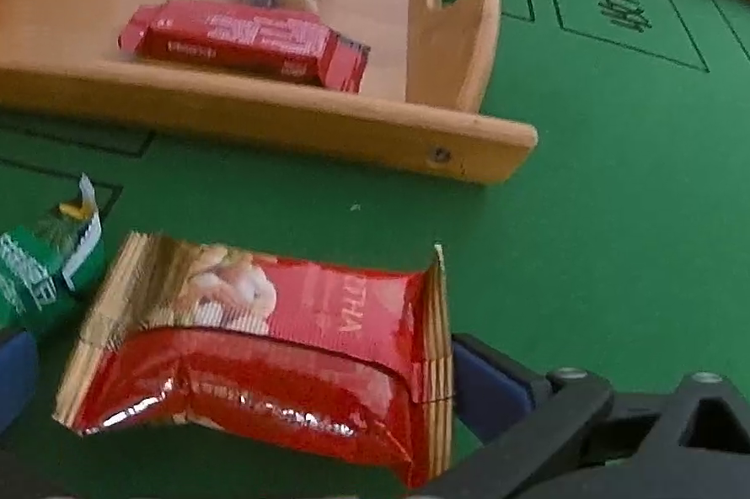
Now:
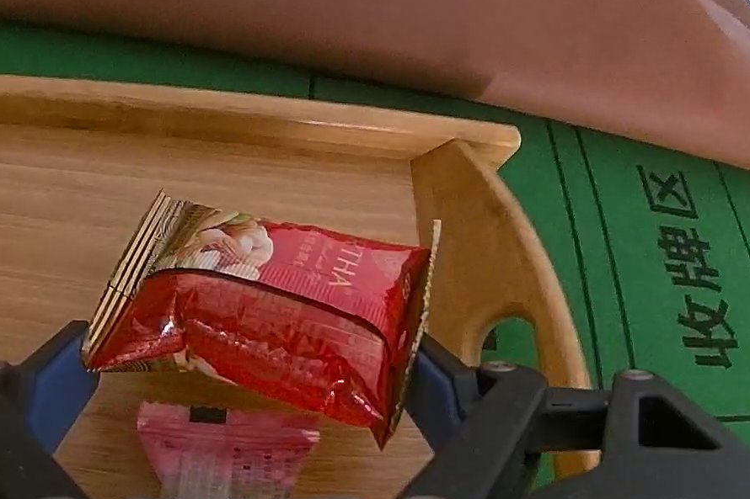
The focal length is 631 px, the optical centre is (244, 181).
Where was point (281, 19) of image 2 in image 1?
out of view
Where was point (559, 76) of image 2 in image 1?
out of view
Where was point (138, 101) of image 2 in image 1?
out of view
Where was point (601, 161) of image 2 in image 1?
out of view
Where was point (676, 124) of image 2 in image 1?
out of view
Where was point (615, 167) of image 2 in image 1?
out of view
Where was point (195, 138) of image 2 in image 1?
out of view
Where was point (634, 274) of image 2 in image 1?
out of view
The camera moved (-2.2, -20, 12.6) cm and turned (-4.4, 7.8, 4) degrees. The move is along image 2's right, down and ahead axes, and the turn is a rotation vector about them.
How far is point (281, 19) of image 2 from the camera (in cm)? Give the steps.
In image 1: out of view, so can't triangulate
Depth ≈ 27.2 cm
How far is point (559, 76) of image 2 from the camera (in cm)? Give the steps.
In image 1: out of view, so can't triangulate
Depth ≈ 26.5 cm
